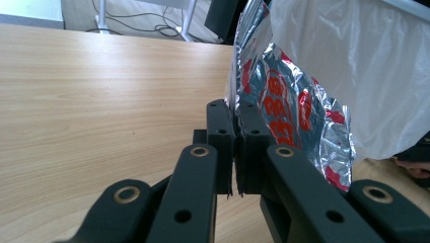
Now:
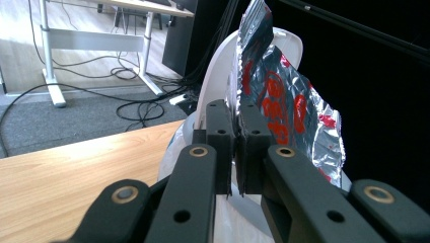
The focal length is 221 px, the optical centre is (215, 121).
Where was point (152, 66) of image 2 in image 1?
[194, 29]
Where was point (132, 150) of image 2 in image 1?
[201, 54]
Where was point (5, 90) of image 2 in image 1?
[64, 27]
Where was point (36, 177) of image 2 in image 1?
[125, 50]
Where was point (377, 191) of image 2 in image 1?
on the gripper
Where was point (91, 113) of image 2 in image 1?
hidden
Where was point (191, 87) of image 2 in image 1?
hidden
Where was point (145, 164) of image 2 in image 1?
[213, 66]
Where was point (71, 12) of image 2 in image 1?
out of view
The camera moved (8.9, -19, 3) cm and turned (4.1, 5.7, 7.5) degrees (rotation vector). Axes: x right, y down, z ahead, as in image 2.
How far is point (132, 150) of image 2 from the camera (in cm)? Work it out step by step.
Match in image 1: (201, 54)
Lens distortion: small
With the camera's turn undone = (201, 54) rotated by (-4.1, -5.7, -7.5) degrees = (172, 74)
Parallax in y = 74 - 150 = -76 px
Pixels from centre = 74 - 121 = -47 px
Depth = (focal length * move down - pixels from centre * move ahead) / parallax = (221 * (-19) - (-47) * 3) / (-76) = (-4199 - (-141)) / (-76) = -4058 / (-76) = 53.4 cm
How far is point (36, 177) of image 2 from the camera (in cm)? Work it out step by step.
Match in image 1: (125, 50)
Lens distortion: small
With the camera's turn undone = (125, 50) rotated by (-4.1, -5.7, -7.5) degrees = (92, 78)
Parallax in y = 78 - 177 = -99 px
Pixels from centre = 78 - 121 = -43 px
Depth = (focal length * move down - pixels from centre * move ahead) / parallax = (221 * (-19) - (-43) * 3) / (-99) = (-4199 - (-129)) / (-99) = -4070 / (-99) = 41.1 cm
